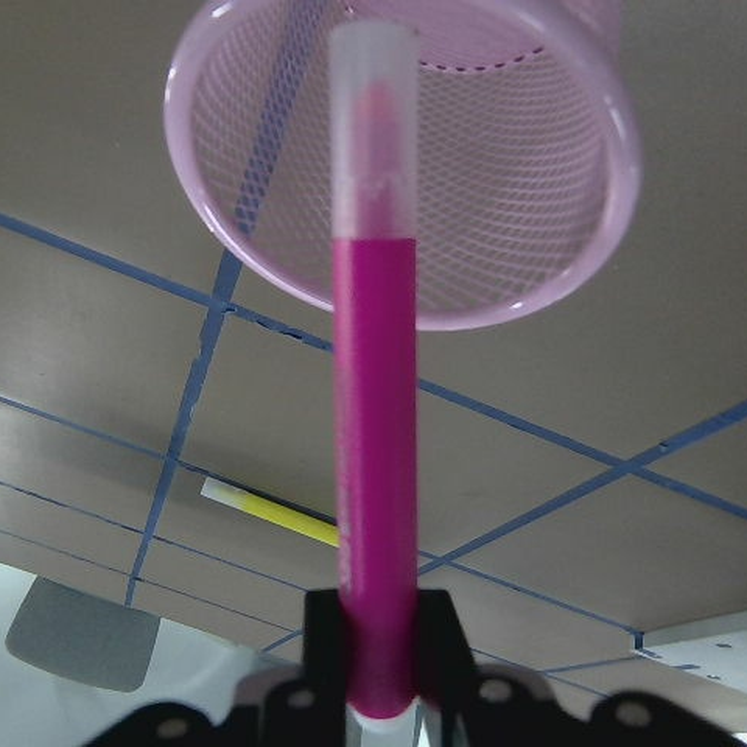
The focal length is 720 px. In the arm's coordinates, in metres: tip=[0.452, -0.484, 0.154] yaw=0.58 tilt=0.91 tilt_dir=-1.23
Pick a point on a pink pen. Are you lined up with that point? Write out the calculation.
Pink pen: at (374, 53)
Where the gripper would land if lowered vertically: (490, 167)
Gap right in the picture ≈ -0.022 m
Gap up in the picture ≈ 0.094 m
Picture right, in the arm's axes = (cos(yaw), sin(yaw)) = (cos(0.58), sin(0.58)) = (0.836, 0.548)
Picture up, in the arm's axes = (-sin(yaw), cos(yaw)) = (-0.548, 0.836)
Move = gap right × picture right + gap up × picture up = -0.022 × (0.836, 0.548) + 0.094 × (-0.548, 0.836) = (-0.070, 0.067) m
Target = tip + move = (0.452, -0.484) + (-0.070, 0.067) = (0.382, -0.417) m
Length of the move = √((-0.070)² + 0.067²) = 0.097 m
Lined up (within 0.02 m)? 0.097 ≥ 0.02, so no
